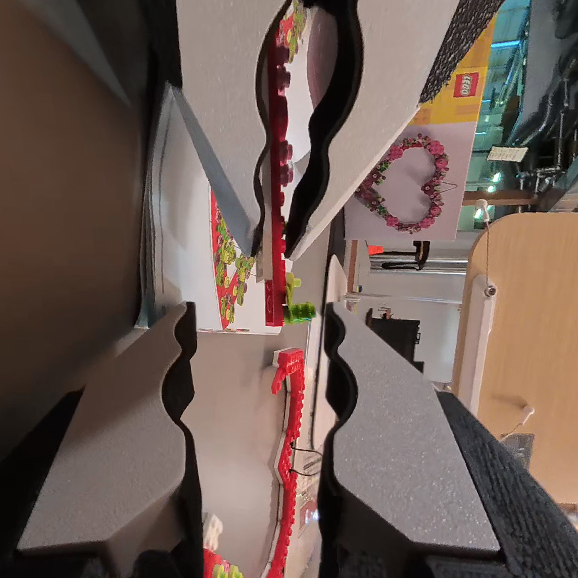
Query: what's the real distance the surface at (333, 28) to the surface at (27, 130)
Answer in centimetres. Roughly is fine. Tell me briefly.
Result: The straight-line distance between the surface at (333, 28) and the surface at (27, 130) is 9 centimetres.
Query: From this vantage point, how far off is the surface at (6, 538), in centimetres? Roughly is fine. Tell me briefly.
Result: From the viewpoint of this photo, the surface at (6, 538) is 6 centimetres away.
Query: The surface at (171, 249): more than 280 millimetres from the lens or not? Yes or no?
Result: No.
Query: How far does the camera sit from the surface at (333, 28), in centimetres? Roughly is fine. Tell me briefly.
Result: From where the picture was taken, the surface at (333, 28) is about 13 centimetres away.
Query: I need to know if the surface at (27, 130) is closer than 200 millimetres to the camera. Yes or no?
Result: Yes.
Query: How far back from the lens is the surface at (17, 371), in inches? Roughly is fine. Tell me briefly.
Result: The camera sees the surface at (17, 371) at a depth of 4 inches.
